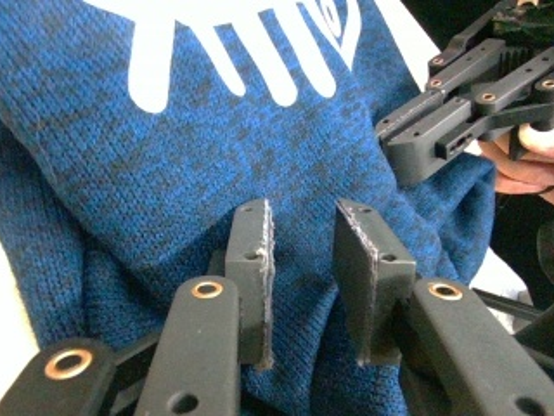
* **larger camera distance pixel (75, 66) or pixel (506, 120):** pixel (506, 120)
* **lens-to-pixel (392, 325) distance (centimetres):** 7.7
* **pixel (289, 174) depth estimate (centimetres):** 12.4
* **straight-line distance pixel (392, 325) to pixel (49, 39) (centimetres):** 9.7
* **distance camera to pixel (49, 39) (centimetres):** 8.3
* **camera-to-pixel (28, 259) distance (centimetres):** 9.0
